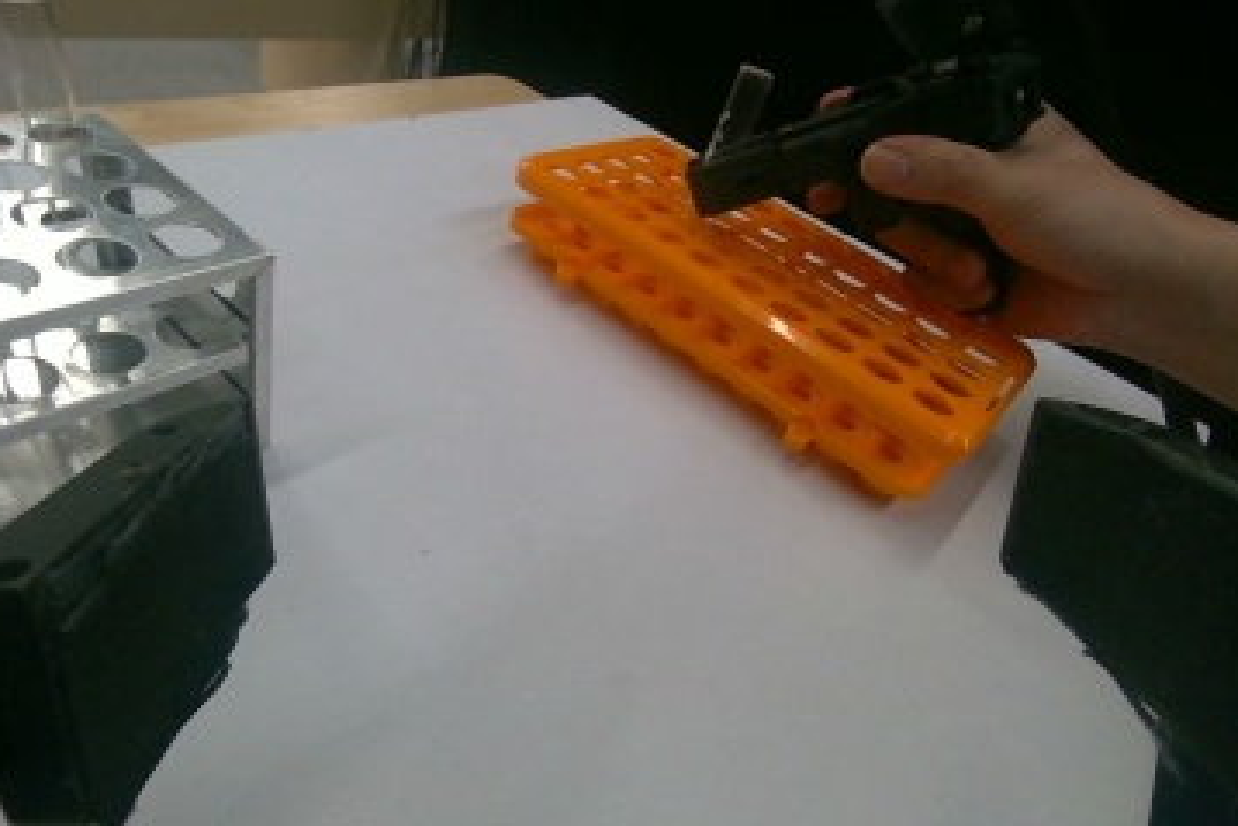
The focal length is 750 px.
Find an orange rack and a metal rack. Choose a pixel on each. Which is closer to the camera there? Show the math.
Orange rack: at (793, 323), depth ~ 31.2 cm
Metal rack: at (32, 292), depth ~ 17.4 cm
Compare the depths: 17.4 < 31.2
Answer: metal rack
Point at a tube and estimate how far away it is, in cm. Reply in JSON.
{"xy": [738, 108], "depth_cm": 33.2}
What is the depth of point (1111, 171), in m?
0.294
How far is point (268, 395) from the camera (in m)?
0.247
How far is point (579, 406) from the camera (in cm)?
31.4
